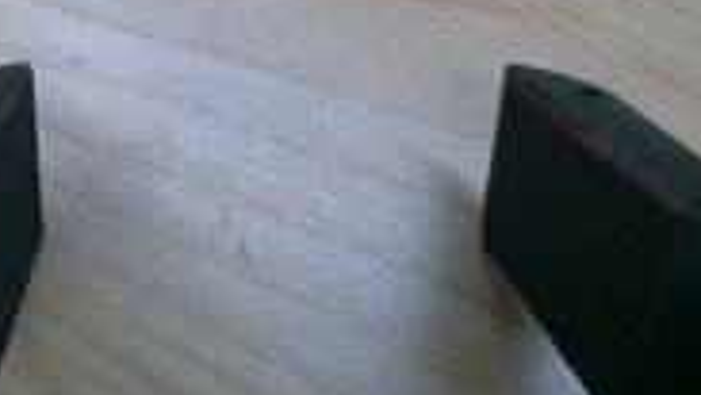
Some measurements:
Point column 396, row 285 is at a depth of 112 millimetres.
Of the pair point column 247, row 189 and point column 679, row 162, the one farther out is point column 247, row 189.
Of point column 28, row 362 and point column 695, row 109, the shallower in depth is point column 28, row 362.
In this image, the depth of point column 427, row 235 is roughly 115 millimetres.
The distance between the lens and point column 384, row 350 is 108 millimetres.
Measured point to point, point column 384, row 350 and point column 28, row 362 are 44 millimetres apart.
